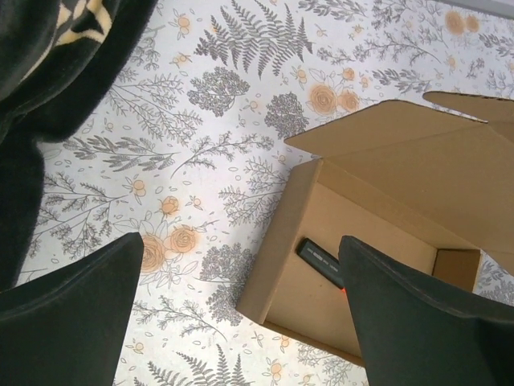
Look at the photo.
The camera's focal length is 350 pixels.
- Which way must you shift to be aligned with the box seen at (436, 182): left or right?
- Right, judging by the image.
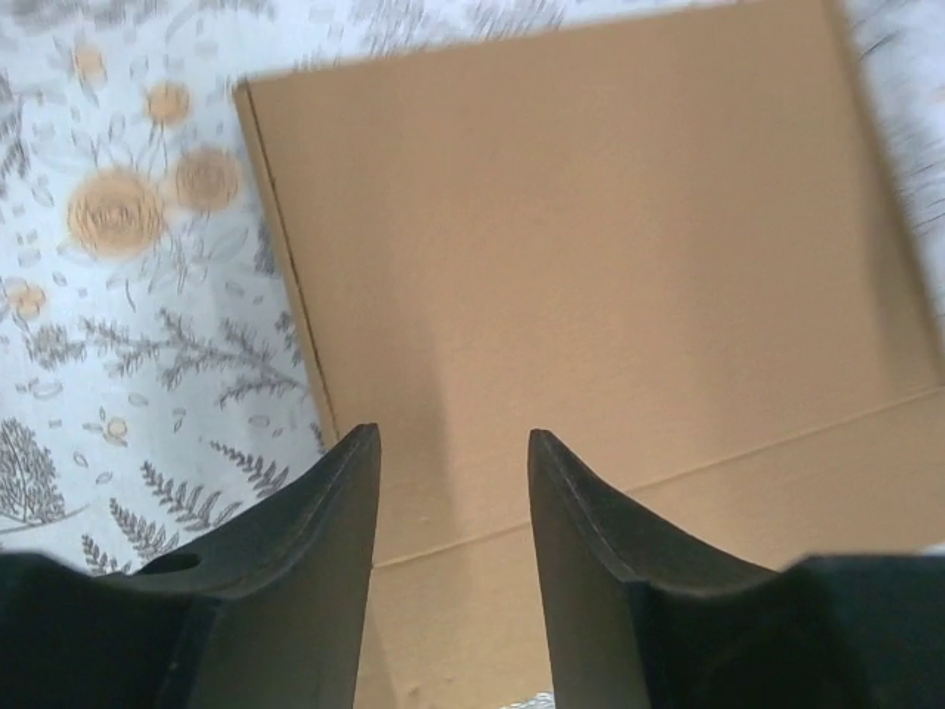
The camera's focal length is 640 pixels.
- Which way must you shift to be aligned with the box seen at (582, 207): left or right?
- Right, judging by the image.
